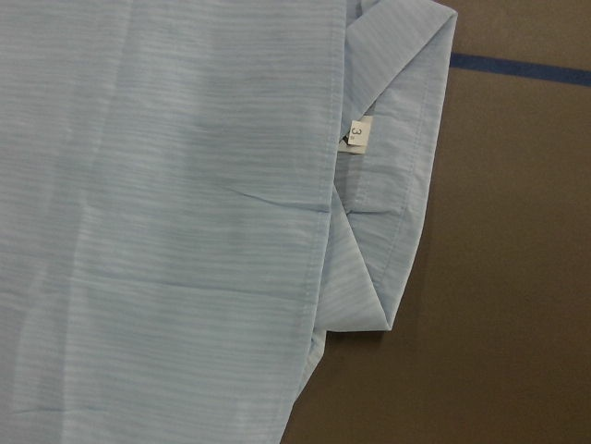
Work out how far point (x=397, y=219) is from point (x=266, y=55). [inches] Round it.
5 in
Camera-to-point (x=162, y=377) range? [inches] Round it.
10 in
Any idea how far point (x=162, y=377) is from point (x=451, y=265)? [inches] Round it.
7 in
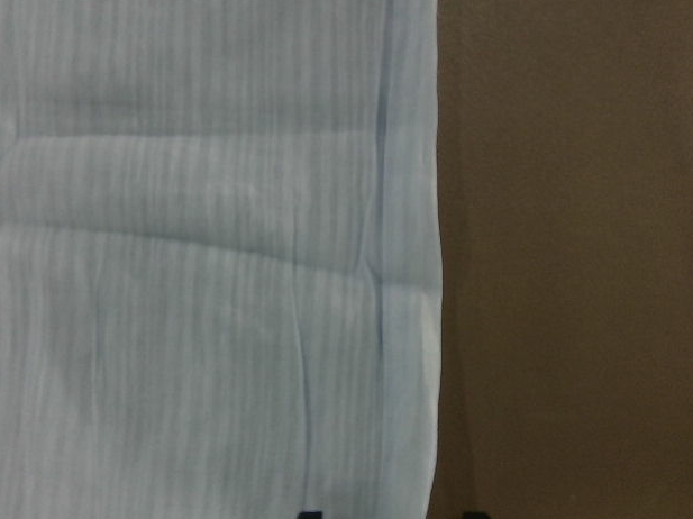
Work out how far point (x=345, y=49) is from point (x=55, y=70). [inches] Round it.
3 in
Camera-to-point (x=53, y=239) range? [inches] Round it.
6 in
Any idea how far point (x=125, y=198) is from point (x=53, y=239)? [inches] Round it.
1 in
